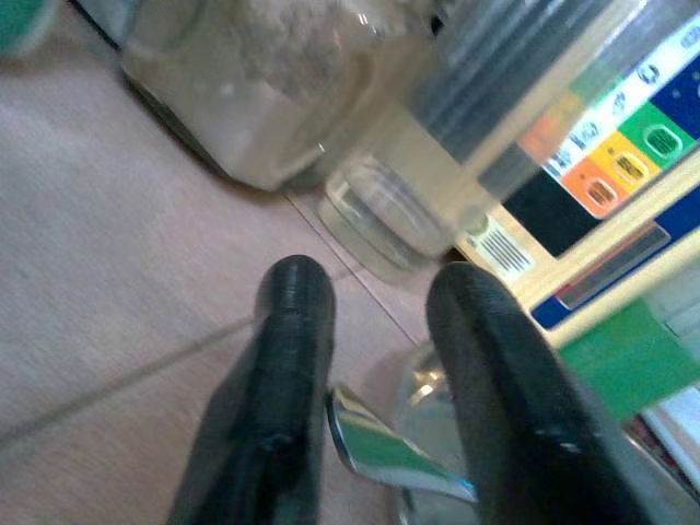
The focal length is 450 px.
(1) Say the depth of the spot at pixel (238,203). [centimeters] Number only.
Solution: 22
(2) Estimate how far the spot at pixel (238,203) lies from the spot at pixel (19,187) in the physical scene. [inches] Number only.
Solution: 4
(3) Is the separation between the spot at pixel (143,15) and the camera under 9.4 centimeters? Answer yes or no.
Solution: No.
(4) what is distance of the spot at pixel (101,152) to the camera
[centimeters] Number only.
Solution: 18
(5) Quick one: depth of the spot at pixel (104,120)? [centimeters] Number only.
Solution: 20
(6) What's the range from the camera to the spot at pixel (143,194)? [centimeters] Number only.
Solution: 18
